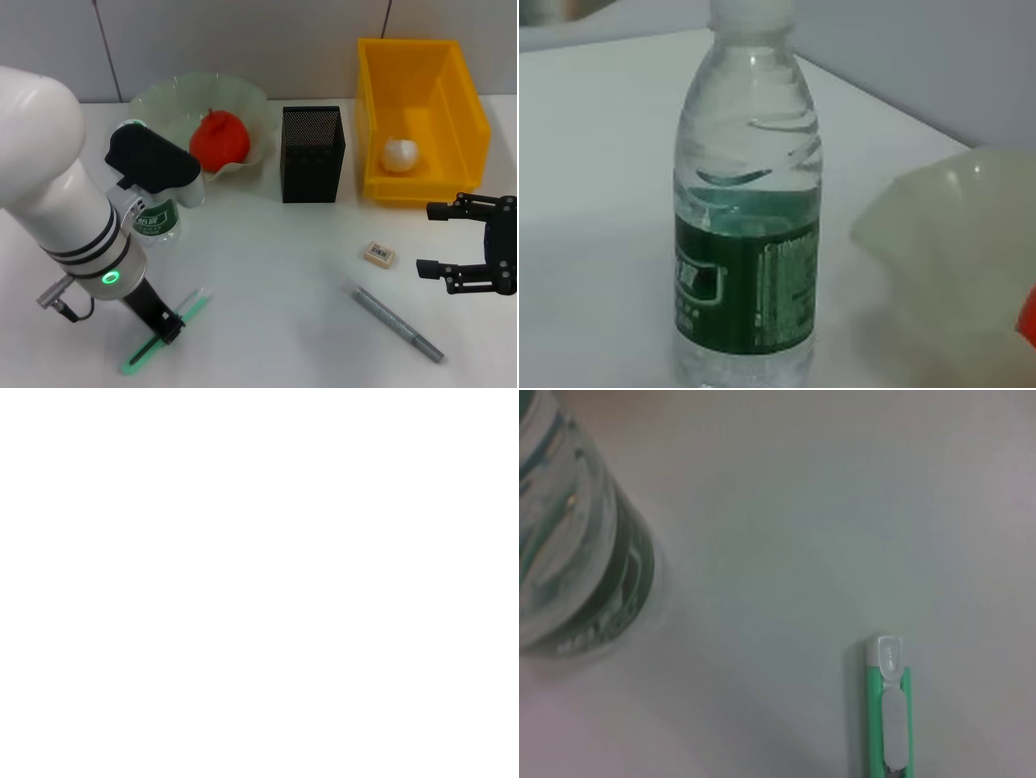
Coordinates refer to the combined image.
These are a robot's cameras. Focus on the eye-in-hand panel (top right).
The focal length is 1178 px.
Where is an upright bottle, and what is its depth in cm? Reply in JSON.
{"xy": [748, 192], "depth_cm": 45.9}
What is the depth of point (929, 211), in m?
0.569
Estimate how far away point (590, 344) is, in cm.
54.8
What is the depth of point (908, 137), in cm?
78.5
